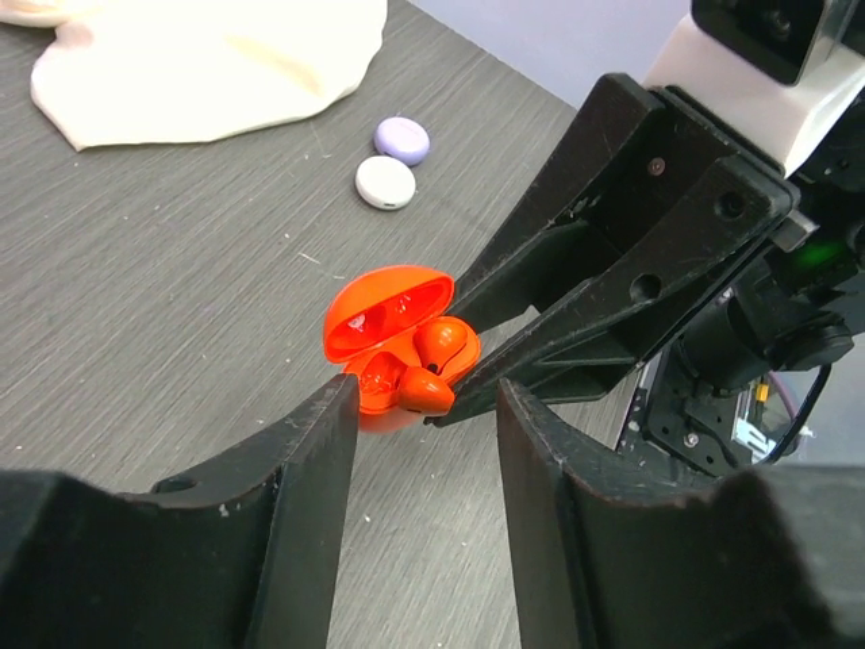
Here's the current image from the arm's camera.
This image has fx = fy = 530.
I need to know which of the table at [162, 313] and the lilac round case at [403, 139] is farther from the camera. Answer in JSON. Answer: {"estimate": "lilac round case"}
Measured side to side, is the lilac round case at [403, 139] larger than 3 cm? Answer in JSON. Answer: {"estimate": true}
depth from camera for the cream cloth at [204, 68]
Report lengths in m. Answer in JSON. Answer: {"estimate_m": 0.410}
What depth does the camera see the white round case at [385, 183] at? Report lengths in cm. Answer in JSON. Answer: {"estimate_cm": 42.7}
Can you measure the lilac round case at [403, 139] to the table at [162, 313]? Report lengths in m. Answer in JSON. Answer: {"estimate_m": 0.244}
